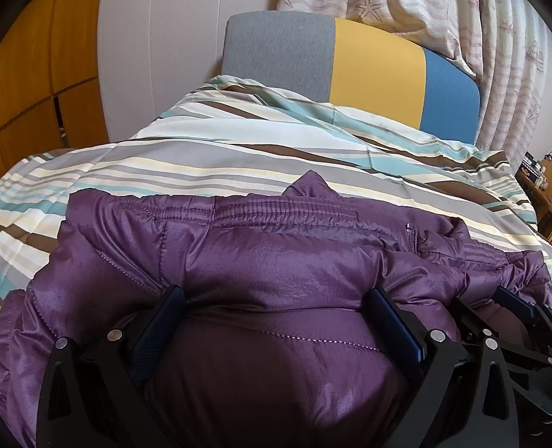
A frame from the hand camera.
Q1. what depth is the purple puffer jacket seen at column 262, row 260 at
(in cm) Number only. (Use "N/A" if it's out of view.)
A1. 9.9

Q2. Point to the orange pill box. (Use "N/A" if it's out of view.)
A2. N/A

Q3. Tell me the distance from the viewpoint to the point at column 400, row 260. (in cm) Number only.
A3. 10.7

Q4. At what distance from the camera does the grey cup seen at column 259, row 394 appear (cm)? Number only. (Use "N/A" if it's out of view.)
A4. N/A

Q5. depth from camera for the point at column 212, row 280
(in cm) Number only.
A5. 9.9

